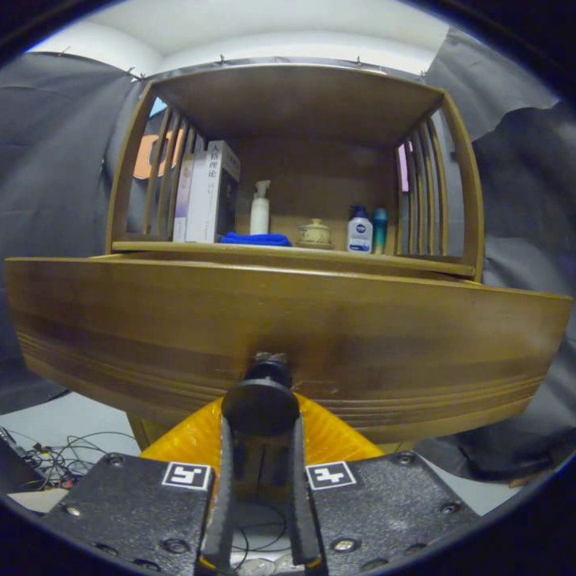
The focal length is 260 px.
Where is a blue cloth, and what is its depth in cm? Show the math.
Location: (260, 238)
Edge pixels: (222, 237), (289, 241)
Span in pixels = sqrt((289 - 222)**2 + (241 - 237)**2) = 67 px
Real span ~ 13.7 cm
Depth = focal length * real span / span in pixels = 260 * 13.7 / 67 = 53.2 cm
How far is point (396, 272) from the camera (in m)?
0.30
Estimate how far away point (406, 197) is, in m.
0.53
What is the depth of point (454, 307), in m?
0.12
